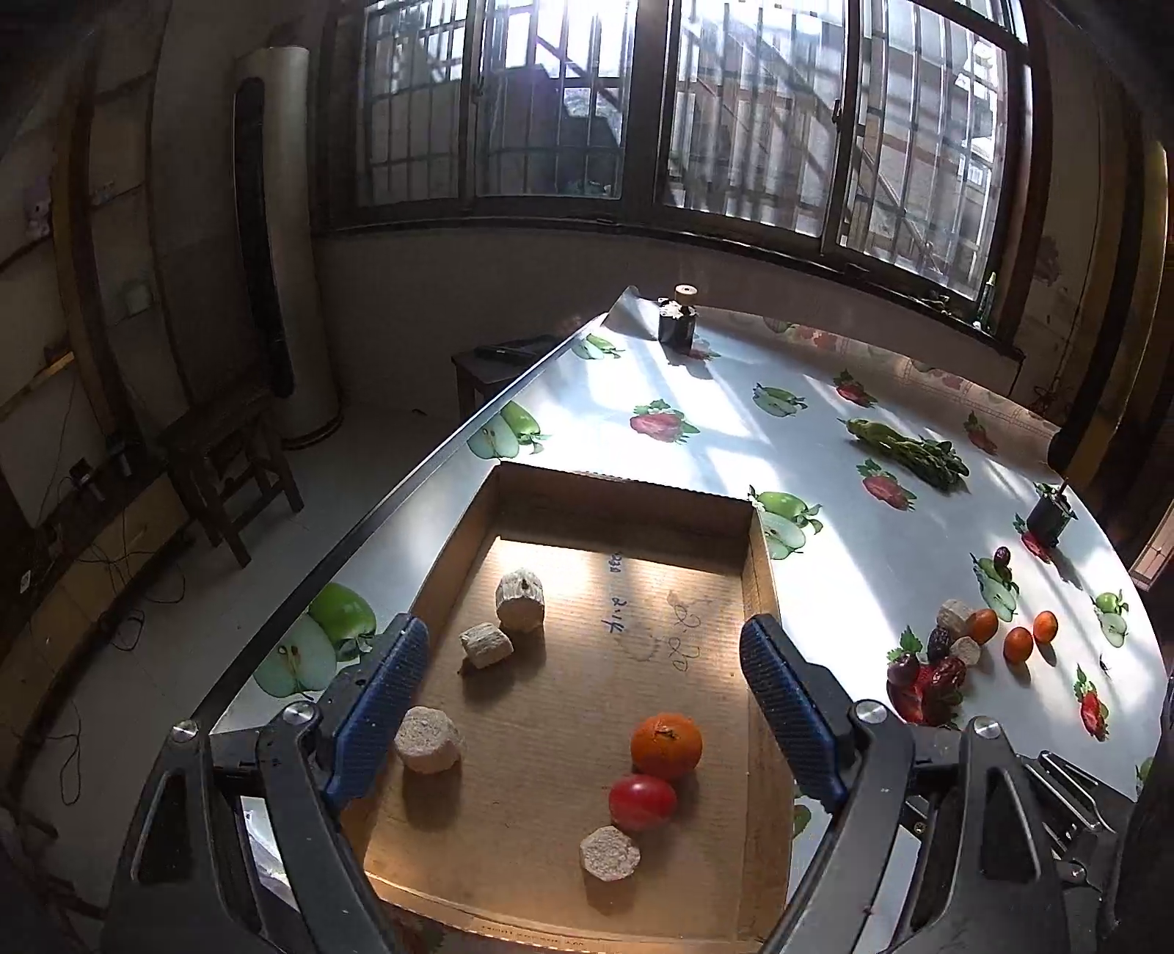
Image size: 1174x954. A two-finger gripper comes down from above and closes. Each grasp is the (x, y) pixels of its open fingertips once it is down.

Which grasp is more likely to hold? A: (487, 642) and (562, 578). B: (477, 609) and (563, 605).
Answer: B

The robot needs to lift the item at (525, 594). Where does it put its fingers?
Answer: [[482, 609], [560, 609]]

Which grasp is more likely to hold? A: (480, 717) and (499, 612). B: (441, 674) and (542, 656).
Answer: B

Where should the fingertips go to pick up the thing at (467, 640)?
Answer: [[458, 648], [522, 661]]

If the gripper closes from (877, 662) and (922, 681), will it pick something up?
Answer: No

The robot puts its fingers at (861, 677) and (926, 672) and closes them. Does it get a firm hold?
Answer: No

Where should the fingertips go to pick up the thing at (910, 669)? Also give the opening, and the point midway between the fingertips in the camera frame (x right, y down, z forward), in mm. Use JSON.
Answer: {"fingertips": [[896, 649], [906, 702]], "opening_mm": 45, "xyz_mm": [221, 126, 240]}

